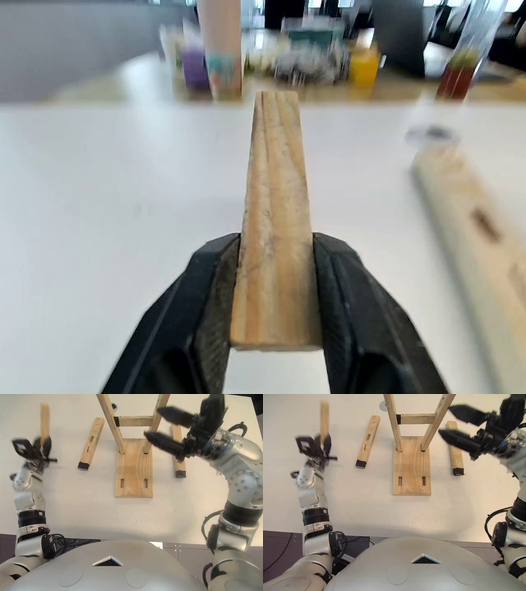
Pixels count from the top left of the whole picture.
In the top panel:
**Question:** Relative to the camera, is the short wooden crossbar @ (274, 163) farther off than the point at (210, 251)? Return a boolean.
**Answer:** true

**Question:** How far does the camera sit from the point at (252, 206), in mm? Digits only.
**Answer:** 105

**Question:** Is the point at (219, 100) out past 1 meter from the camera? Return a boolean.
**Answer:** false

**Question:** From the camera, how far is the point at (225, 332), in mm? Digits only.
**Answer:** 71

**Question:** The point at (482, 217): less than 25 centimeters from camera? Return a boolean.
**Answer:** true

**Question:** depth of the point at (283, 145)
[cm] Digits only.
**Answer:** 13.1

